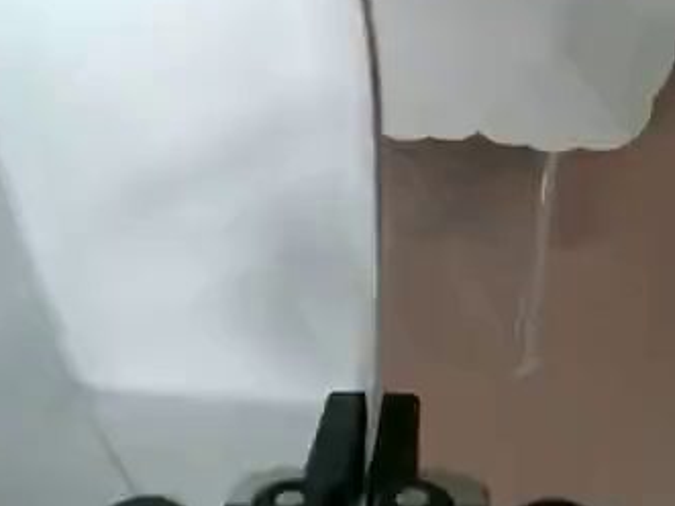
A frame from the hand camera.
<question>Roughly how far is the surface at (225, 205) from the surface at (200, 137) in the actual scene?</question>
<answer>Close to 17 mm.</answer>
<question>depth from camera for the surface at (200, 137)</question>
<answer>Close to 181 mm.</answer>
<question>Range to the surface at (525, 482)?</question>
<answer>Around 404 mm.</answer>
